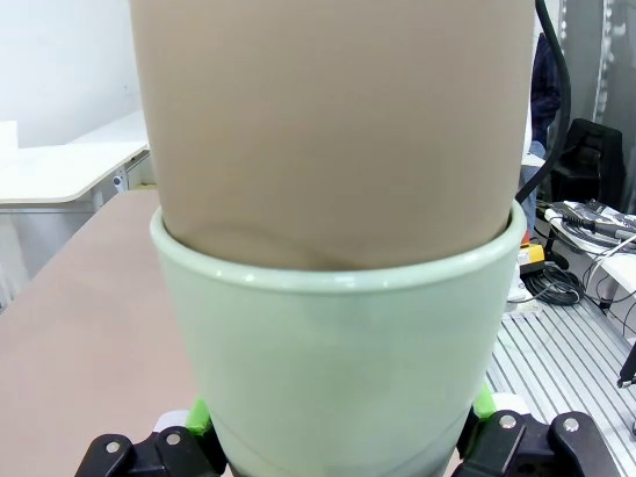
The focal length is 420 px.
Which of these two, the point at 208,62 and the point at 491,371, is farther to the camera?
the point at 491,371

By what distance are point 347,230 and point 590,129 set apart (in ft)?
9.641

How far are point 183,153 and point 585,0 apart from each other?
392.3 centimetres

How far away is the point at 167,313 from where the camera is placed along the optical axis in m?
0.516

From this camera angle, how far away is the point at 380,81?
55mm

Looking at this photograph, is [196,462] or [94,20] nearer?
[196,462]

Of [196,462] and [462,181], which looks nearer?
[462,181]

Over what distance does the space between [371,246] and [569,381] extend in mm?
727

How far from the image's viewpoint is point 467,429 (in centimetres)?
10.2

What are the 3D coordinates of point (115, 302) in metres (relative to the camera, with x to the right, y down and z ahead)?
(-0.279, 0.086, 0.527)

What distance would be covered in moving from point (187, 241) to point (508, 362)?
2.344 ft

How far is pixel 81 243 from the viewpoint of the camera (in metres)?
0.681

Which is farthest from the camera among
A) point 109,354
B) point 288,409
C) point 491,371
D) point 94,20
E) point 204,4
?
point 94,20

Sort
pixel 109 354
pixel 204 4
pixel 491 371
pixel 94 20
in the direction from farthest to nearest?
pixel 94 20 → pixel 491 371 → pixel 109 354 → pixel 204 4

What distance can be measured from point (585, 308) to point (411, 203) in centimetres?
96.0

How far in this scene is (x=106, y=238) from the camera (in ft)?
2.313

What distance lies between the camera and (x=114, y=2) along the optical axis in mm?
2545

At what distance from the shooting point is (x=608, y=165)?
2162 mm

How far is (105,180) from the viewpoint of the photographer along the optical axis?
117.3 cm

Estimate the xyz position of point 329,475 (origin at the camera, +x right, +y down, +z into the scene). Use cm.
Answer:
(0.3, 5.2, 8.2)

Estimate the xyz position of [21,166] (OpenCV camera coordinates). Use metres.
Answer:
(-1.007, -0.255, 1.170)

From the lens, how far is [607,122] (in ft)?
8.563

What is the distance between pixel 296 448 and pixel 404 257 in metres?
0.046
